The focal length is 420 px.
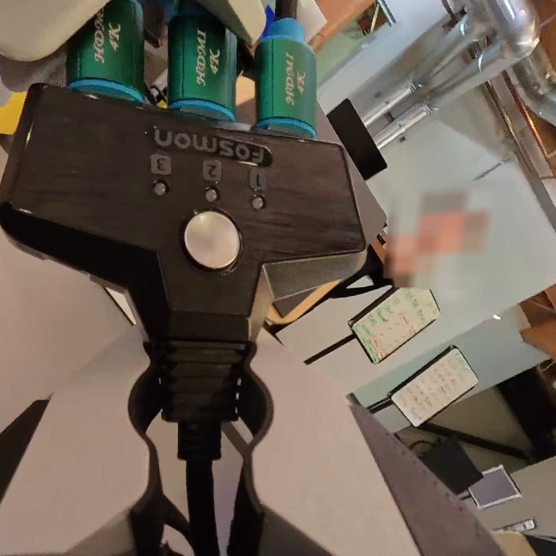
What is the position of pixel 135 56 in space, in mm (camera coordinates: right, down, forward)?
(-39, -56, 118)

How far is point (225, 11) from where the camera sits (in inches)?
4.95

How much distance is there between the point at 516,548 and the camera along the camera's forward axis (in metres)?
2.25

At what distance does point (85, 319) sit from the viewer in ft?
1.53

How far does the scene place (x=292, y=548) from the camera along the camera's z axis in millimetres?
61

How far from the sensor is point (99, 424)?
77mm

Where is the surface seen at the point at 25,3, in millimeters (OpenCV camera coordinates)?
(-60, -63, 103)

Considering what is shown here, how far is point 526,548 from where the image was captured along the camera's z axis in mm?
2222

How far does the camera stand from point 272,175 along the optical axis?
0.12 metres

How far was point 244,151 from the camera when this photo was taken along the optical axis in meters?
0.12

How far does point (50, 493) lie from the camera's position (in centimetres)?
6.0

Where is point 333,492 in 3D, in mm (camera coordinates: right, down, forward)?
(10, 38, 70)
